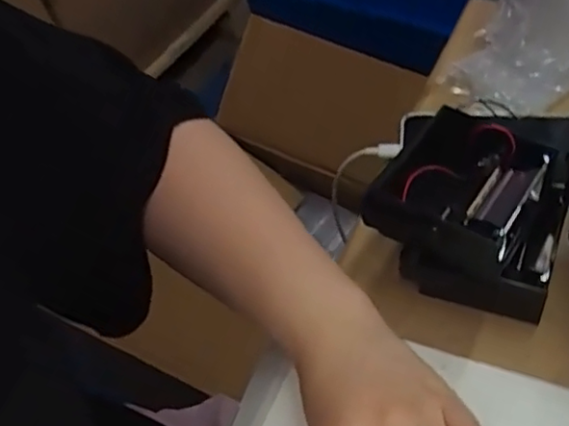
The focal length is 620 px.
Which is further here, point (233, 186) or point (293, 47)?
point (293, 47)

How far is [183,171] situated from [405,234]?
14.4cm

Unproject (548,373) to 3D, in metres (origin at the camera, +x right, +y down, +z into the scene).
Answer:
(0.156, 0.096, 0.342)

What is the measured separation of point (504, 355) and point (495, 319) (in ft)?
0.09

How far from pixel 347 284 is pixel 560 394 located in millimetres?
142

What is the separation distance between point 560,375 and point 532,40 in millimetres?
308

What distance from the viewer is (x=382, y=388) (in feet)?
0.97

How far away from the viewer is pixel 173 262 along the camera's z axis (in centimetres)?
42.7

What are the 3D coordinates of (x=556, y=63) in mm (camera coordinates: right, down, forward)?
(226, -128, 495)

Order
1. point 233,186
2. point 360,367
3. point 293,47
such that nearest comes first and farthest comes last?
point 360,367 → point 233,186 → point 293,47

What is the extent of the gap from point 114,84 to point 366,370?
0.22 meters

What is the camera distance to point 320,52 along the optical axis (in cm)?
102.2

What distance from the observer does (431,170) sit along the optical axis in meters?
0.38

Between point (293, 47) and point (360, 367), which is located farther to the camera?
point (293, 47)

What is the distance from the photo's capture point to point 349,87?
3.330ft

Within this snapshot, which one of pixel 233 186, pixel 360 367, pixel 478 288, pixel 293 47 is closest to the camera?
pixel 360 367

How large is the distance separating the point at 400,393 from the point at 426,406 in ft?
0.05

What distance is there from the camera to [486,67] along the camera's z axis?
0.52 m

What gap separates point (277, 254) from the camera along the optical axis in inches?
14.98

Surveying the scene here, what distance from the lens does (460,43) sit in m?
0.55

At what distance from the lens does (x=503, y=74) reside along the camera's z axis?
1.676ft

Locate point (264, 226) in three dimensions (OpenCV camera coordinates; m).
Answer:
(-0.009, 0.009, 0.391)
